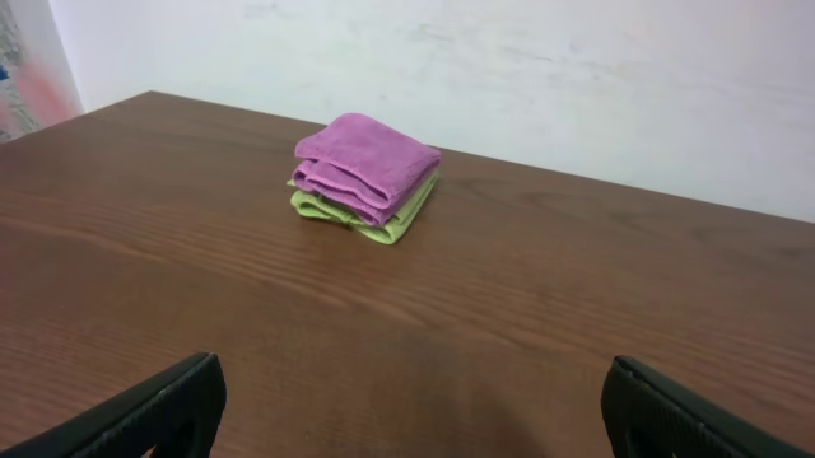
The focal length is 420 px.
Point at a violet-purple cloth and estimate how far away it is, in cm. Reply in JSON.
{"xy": [366, 167], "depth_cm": 38.1}
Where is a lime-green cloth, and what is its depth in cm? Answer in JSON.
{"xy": [312, 205], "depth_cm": 41.4}
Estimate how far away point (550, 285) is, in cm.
38.6
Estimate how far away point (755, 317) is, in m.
0.383
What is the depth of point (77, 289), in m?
0.312
